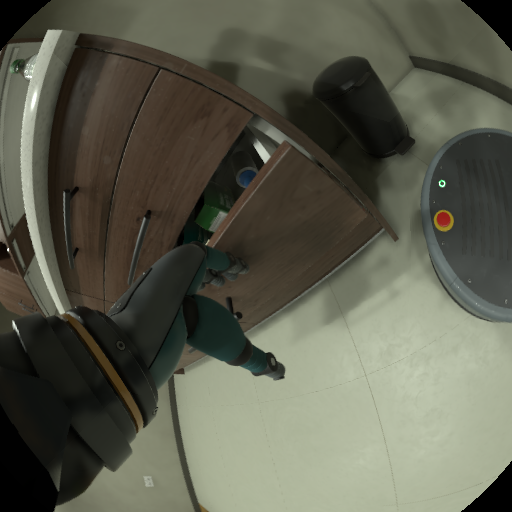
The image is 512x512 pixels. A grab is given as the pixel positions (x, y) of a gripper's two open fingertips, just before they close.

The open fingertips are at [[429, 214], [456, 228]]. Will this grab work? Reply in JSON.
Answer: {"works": true}

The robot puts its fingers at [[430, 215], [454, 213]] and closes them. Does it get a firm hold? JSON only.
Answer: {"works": false, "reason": "slips"}

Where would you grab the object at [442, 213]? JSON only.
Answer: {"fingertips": [[431, 220], [455, 218]]}

